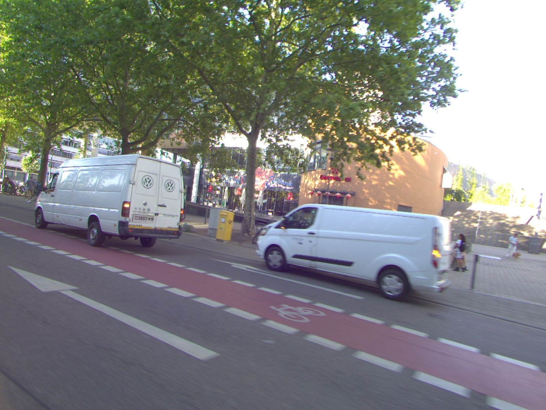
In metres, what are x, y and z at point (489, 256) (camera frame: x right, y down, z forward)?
(15.42, 3.49, 23.35)

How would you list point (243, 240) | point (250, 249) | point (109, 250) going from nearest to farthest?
point (109, 250), point (250, 249), point (243, 240)

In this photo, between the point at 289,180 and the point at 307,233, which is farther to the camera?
the point at 289,180

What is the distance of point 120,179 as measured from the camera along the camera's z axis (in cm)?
923

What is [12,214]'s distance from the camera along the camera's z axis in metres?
17.1

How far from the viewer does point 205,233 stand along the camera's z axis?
17797 millimetres

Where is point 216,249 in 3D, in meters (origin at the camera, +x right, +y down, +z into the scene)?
(-2.11, 1.61, 12.64)

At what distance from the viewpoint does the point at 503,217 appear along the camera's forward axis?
145 ft

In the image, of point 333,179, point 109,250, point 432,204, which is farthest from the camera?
point 432,204

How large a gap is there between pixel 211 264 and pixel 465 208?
5184cm

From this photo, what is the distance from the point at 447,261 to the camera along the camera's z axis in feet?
24.7

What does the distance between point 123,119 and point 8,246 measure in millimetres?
17238

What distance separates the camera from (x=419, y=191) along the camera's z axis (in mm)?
38764

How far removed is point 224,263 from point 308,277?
2.45 metres

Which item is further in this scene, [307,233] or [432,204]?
[432,204]

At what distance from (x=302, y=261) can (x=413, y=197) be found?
1300 inches

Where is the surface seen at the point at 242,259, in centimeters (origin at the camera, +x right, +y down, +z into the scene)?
(-102, 176, 1131)

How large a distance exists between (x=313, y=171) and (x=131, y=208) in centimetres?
3205

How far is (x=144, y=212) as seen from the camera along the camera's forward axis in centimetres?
901

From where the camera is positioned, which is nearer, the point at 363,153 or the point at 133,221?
the point at 133,221

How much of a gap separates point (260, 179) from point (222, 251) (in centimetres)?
3790

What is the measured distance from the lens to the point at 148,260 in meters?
8.74

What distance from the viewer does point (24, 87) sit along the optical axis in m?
22.3
